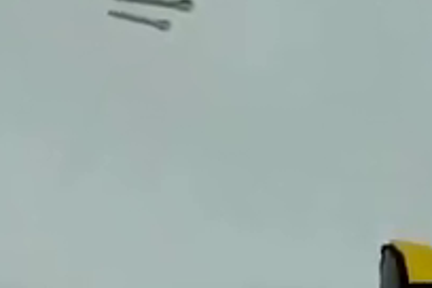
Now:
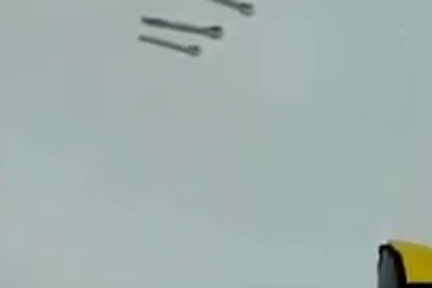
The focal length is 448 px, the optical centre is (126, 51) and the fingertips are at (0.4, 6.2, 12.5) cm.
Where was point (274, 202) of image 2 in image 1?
[251, 182]
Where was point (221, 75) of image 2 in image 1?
[193, 50]
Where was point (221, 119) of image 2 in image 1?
[193, 95]
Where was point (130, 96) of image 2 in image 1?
[101, 73]
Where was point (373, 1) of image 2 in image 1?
out of view
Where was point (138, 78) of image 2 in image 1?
[110, 57]
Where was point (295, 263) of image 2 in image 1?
[277, 249]
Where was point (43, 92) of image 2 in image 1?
[16, 70]
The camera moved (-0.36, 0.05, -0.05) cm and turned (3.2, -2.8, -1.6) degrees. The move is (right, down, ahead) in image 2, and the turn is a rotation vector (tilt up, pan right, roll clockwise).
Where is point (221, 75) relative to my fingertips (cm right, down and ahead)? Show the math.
Same point in image 1: (193, 50)
Lens distortion: small
With the camera's turn undone = (193, 50) rotated by (-3.2, 2.8, 1.6) degrees = (215, 77)
Disparity in x = 215 - 221 = -6 px, too small to triangulate
Depth by eye ≈ 24.6 cm
Right of the camera = (x - centre x) × depth / focal length = (221 - 126) × 24.6 / 448 = 5.2 cm
Down from the camera = (y - centre y) × depth / focal length = (75 - 51) × 24.6 / 448 = 1.3 cm
Offset = (right, down, depth) - fingertips = (5.2, 1.3, 24.6) - (0.4, 6.2, 12.5) = (4.8, -4.9, 12.1) cm
Between the fingers? no
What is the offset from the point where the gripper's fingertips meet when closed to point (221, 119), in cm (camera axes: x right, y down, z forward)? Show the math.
Same point in image 1: (193, 95)
Lens distortion: small
With the camera's turn undone = (193, 95) rotated by (-3.2, 2.8, 1.6) degrees = (215, 123)
Disparity in x = 215 - 221 = -6 px, too small to triangulate
Depth by eye ≈ 22.5 cm
Right of the camera ≈ 4.9 cm
Down from the camera ≈ 3.5 cm
Offset = (right, down, depth) - fingertips = (4.9, 3.5, 22.5) - (0.4, 6.2, 12.5) = (4.5, -2.7, 10.0) cm
Between the fingers? no
